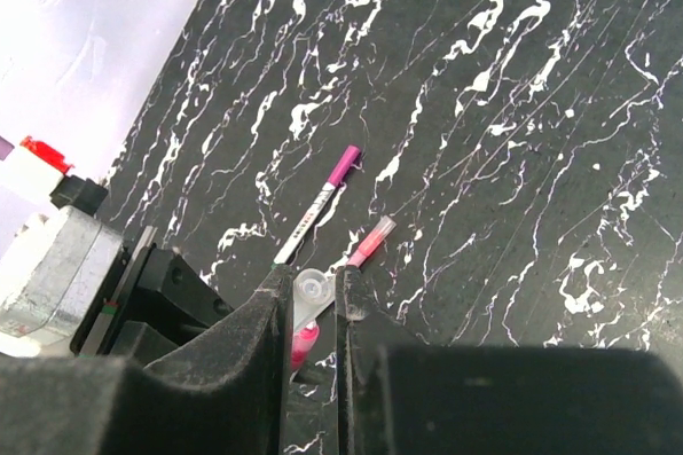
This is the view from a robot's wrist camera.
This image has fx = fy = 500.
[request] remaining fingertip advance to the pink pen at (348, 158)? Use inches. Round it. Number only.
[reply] 10
